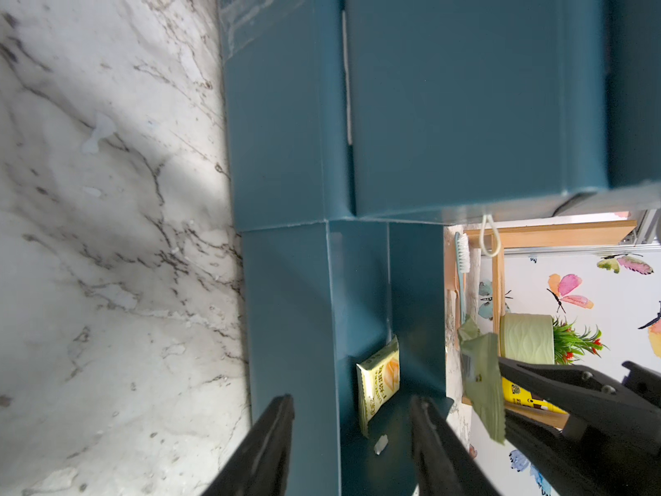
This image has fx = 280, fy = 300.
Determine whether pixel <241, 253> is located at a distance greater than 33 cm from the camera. No.
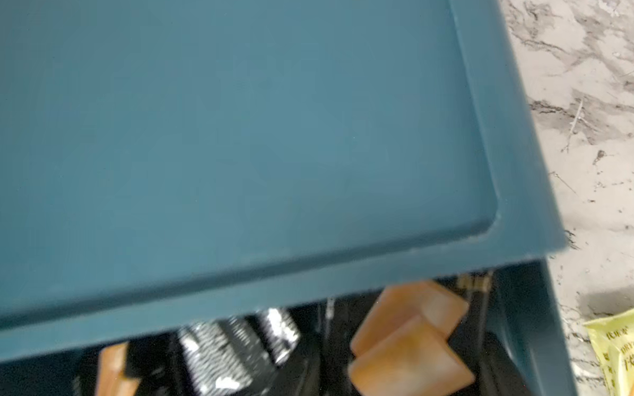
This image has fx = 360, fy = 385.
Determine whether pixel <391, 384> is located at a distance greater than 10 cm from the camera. No.
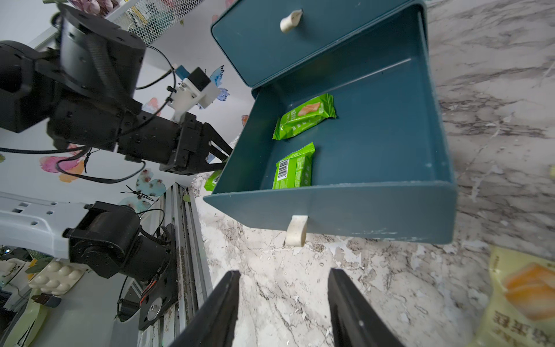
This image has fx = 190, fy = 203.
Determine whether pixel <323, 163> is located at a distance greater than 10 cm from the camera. Yes.
